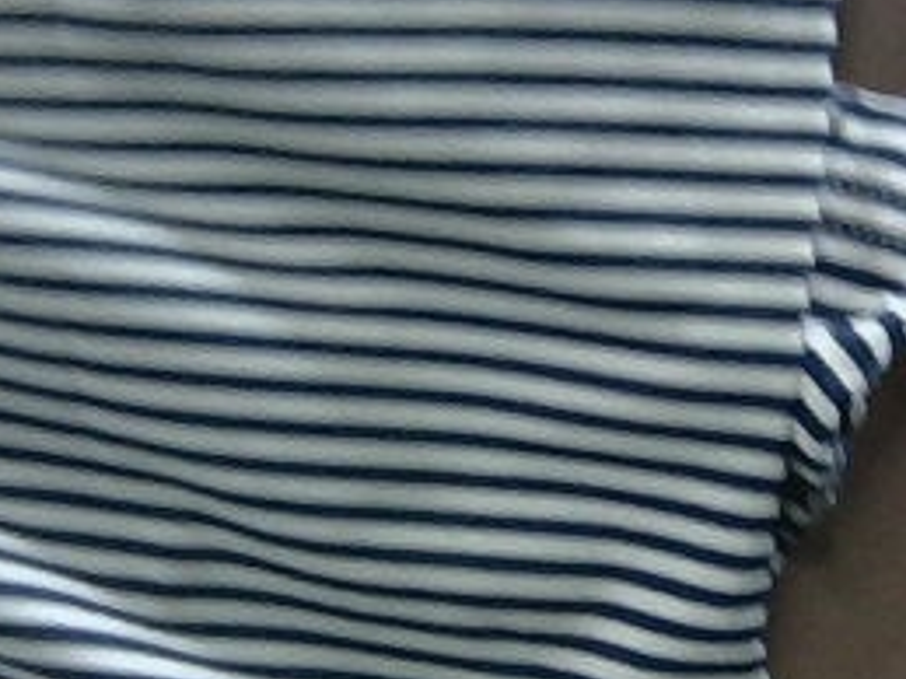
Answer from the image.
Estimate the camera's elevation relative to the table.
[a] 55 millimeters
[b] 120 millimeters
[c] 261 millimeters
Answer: c
